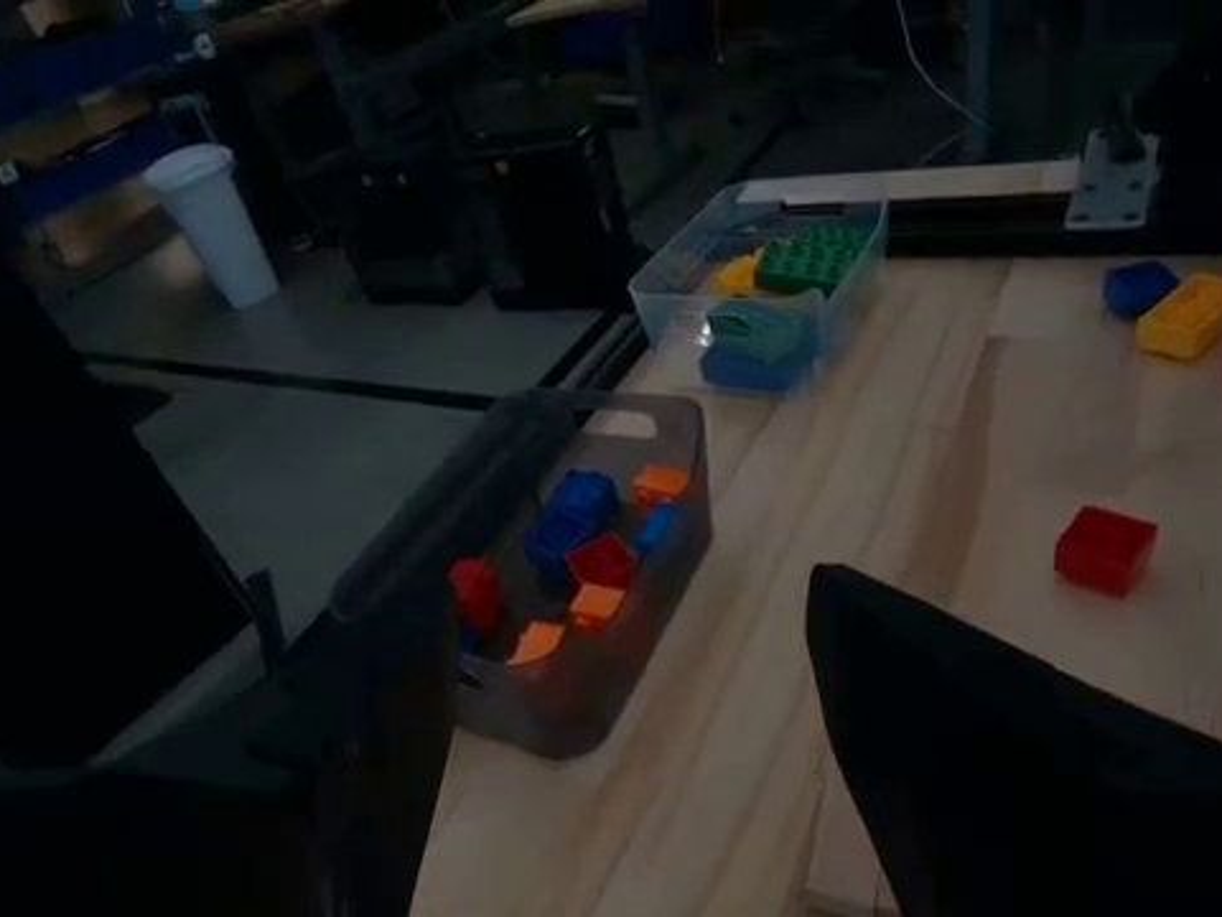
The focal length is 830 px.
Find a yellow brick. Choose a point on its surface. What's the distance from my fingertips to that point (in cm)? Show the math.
Where the fingertips would meet: pixel (647, 609), depth ≈ 11.0 cm
Yellow brick: pixel (1195, 314), depth ≈ 49.2 cm
Ahead = object depth − fingertip depth = 49.2 − 11.0 = 38.2 cm
Right of the fingertips ≈ 36.7 cm
Down from the fingertips ≈ -11.0 cm
Straight-line distance = √(ahead² + right² + down²) = √(38.2² + 36.7² + (-11.0)²) = 54.1 cm
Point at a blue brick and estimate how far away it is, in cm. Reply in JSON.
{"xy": [1139, 284], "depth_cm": 52.8}
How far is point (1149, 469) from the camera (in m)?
0.43
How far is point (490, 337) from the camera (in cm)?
266.2
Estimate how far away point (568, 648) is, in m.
0.36
